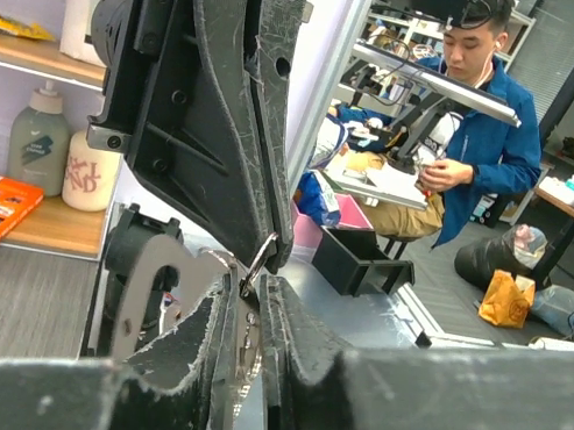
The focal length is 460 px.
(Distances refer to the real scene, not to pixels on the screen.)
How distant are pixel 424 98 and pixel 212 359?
4.540 ft

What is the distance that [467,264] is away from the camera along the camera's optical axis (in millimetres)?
3353

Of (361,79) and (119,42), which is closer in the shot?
(119,42)

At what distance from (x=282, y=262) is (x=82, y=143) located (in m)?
0.64

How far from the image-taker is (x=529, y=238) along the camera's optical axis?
3133mm

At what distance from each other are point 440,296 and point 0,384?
3.10 metres

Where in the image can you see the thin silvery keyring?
[249, 336]

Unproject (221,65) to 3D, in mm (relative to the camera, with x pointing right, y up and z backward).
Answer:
(-24, 54, -164)

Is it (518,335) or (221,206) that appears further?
(518,335)

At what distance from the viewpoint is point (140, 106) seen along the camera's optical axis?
19.1cm

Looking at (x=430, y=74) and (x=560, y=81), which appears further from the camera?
(x=560, y=81)

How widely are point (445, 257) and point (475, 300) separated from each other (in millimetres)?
604

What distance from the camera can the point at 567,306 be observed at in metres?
3.20

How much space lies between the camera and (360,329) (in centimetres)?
73.2

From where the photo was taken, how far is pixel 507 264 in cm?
315.2

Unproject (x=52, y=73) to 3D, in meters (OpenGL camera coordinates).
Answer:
(-0.277, 0.168, -0.528)

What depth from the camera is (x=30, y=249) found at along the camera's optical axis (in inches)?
24.03

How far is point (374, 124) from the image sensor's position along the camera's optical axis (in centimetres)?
137.8
